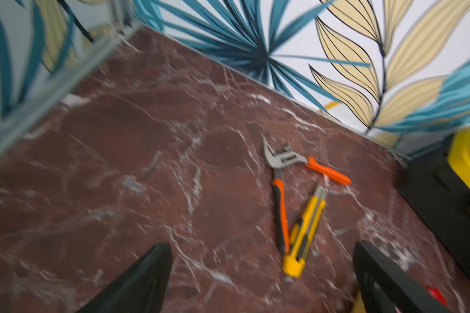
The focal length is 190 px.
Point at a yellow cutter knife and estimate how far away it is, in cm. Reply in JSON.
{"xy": [303, 231], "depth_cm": 31.8}
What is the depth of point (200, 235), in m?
0.274
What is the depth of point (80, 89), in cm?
29.8
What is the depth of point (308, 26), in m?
0.378
